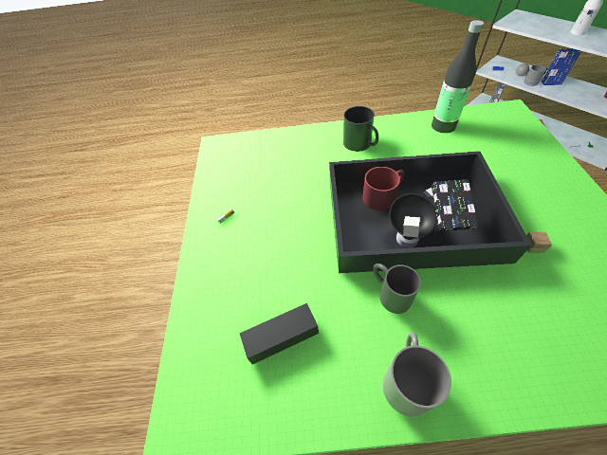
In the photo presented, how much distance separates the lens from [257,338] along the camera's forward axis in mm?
608

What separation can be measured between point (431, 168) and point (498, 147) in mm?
259

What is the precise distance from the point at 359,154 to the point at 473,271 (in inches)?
18.52

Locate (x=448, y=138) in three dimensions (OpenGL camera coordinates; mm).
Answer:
(453, 278, -982)

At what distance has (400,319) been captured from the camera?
655 mm

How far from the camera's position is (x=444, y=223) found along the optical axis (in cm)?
70.7

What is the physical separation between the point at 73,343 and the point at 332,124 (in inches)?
55.96

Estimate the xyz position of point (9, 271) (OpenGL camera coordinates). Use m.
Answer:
(-1.515, -0.228, -1.618)

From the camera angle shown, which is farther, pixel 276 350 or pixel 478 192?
pixel 478 192

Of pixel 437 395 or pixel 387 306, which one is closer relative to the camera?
pixel 437 395

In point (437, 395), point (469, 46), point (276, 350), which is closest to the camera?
point (437, 395)

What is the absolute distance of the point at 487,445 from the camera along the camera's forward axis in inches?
40.91

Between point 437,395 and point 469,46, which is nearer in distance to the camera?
point 437,395

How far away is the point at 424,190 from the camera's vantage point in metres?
0.860

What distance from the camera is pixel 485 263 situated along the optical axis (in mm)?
710

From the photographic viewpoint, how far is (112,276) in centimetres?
155.1

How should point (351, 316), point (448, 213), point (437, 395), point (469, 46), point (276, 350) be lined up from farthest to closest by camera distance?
point (469, 46), point (448, 213), point (351, 316), point (276, 350), point (437, 395)

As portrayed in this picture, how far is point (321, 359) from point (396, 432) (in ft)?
0.572

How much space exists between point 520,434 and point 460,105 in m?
1.092

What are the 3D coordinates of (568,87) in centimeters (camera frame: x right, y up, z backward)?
(146.7, 77.4, -173.5)

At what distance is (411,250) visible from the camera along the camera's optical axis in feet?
2.186

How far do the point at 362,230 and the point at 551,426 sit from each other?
49.9 centimetres

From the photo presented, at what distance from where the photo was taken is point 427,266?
0.715 metres
